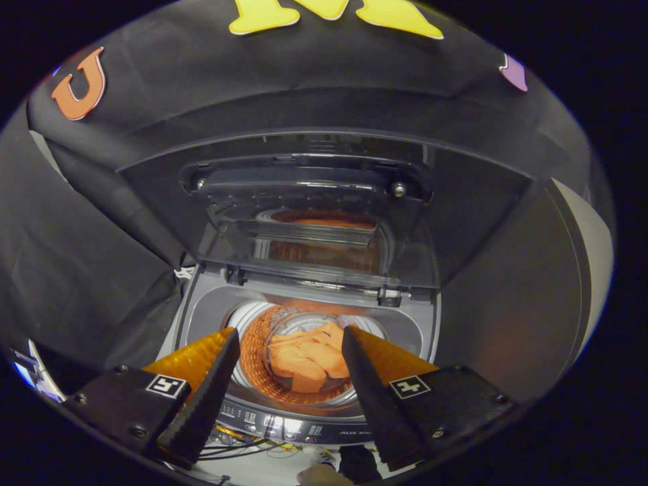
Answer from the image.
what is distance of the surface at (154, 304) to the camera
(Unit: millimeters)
Approx. 837 millimeters
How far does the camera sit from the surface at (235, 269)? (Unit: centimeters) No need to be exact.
Approx. 30 centimeters
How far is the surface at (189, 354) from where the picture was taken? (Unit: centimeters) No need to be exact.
Approx. 9 centimeters
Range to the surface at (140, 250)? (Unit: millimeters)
Approx. 688 millimeters
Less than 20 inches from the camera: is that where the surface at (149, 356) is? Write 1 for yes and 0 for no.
0
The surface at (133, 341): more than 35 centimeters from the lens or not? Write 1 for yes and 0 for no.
1
